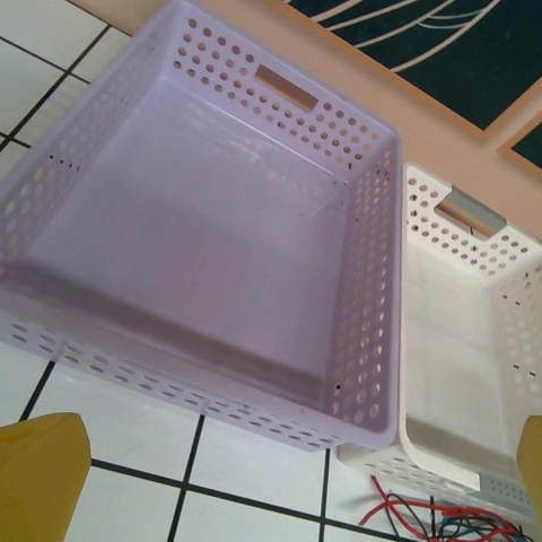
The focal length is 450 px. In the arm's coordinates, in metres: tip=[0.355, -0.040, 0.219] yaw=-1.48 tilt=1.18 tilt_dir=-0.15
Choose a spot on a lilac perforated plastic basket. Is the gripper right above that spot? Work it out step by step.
Lilac perforated plastic basket: at (372, 281)
Where the gripper would land: (106, 540)
Offset right in the image ~ 0.152 m
Offset up in the image ~ 0.189 m
Image right, in the arm's axes = (cos(yaw), sin(yaw)) = (cos(-1.48), sin(-1.48)) = (0.091, -0.996)
Image up, in the arm's axes = (-sin(yaw), cos(yaw)) = (0.996, 0.091)
Move = offset right * image right + offset up * image up = 0.152 * (0.091, -0.996) + 0.189 * (0.996, 0.091) = (0.202, -0.134) m
Target = tip + move = (0.355, -0.040) + (0.202, -0.134) = (0.557, -0.174) m
Distance to move = sqrt(0.202**2 + (-0.134)**2) = 0.242 m
Lined up (within 0.02 m)? 0.242 >= 0.02, so no
